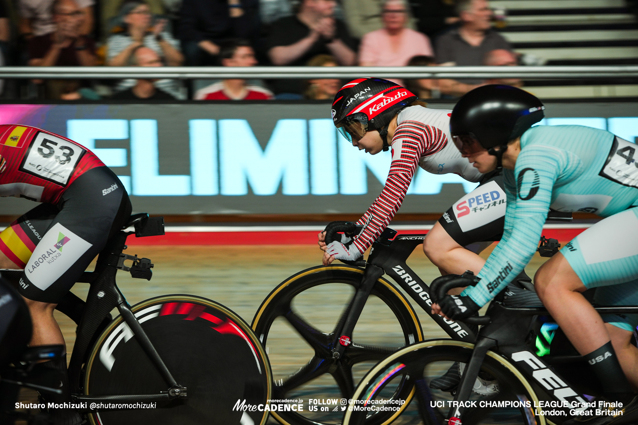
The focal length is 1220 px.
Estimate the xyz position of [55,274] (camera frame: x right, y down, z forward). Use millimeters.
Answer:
(-1068, 251, 4934)

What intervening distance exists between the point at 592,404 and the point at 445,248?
1493 millimetres

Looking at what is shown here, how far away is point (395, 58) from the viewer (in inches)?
551

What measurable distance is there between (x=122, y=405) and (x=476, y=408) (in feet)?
4.72

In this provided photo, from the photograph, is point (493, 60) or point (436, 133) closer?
point (436, 133)

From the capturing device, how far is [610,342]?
4.72 m

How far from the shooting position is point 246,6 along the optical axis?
1454 cm

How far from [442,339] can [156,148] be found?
8.78 metres

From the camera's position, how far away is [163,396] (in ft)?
16.1

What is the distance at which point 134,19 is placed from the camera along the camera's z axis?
45.7ft

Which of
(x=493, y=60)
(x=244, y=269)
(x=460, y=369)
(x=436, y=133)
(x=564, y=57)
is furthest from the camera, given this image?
(x=564, y=57)

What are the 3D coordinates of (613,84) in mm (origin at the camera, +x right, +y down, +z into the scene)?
(3134, -1362, 12953)

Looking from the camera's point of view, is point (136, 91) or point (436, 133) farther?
point (136, 91)

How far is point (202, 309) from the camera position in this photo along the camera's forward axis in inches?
197

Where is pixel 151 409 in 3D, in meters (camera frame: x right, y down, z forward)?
(-0.68, 0.80, 4.94)

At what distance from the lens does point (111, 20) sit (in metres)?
14.4

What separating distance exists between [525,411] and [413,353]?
1.52 feet

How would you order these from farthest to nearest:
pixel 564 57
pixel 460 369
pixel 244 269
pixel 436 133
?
1. pixel 564 57
2. pixel 244 269
3. pixel 436 133
4. pixel 460 369

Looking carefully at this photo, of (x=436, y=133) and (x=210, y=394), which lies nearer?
(x=210, y=394)

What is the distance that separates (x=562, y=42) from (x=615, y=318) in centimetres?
1415

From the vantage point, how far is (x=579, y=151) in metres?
4.67

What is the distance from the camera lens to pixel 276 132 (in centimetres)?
1302

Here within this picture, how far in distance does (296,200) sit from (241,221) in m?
0.64
